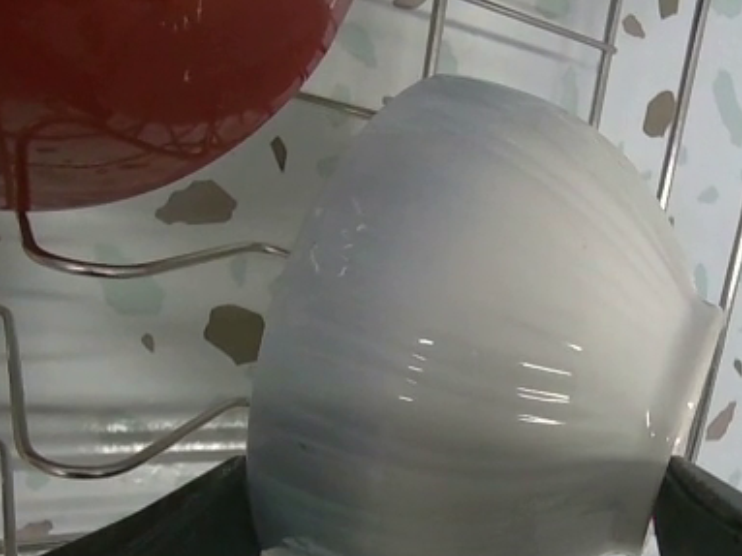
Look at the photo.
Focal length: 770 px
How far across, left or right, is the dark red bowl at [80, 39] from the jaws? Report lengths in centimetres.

4.6 centimetres left

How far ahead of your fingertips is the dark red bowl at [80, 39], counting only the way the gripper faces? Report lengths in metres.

~0.010 metres

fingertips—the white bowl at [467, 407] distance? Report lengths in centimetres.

~3.4 centimetres

